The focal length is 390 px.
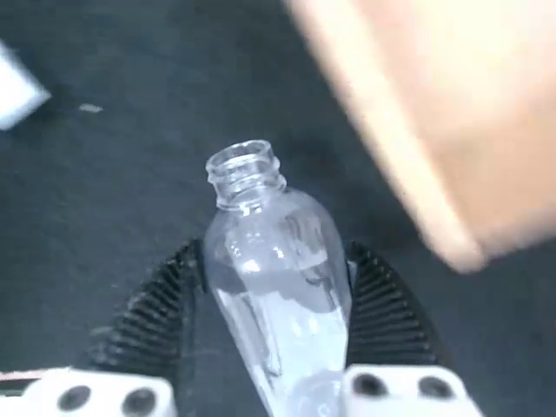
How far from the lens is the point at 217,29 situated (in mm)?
116

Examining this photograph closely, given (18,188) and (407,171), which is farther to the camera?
(18,188)

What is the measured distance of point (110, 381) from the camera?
7.8cm

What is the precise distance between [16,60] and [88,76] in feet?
0.07

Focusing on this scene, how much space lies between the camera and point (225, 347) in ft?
0.58

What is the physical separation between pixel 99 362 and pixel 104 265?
0.259 feet

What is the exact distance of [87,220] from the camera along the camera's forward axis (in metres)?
0.15

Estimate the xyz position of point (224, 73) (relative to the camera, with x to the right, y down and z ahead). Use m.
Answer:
(-0.015, -0.040, 0.121)

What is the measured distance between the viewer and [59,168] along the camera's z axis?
0.450ft

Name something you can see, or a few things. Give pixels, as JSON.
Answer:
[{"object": "uncapped bottle", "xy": [273, 269]}]

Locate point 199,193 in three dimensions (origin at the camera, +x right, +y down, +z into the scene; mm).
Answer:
(-26, -4, 140)

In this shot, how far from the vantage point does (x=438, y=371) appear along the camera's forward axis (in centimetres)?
7.9

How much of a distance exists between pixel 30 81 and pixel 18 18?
1.8 cm

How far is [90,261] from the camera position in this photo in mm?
154

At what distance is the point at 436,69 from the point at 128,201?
11.1 cm

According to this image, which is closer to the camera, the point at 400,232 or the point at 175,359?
the point at 175,359

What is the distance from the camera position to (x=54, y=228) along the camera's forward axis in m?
0.15

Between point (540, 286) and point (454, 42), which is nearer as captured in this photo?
point (454, 42)
